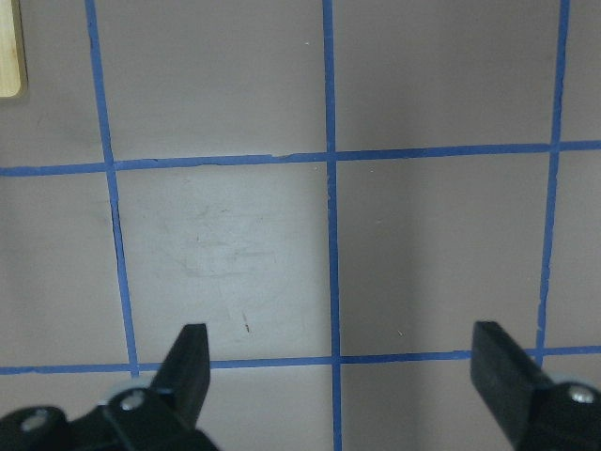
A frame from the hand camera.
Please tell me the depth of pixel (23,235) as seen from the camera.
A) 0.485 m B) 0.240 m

A

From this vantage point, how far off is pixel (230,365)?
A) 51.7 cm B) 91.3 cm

A

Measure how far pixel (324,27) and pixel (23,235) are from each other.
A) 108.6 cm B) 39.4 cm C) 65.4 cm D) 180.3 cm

B

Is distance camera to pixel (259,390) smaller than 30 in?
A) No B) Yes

B

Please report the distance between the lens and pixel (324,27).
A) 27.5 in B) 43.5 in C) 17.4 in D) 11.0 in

C

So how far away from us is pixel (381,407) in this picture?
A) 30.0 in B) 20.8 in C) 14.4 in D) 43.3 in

B

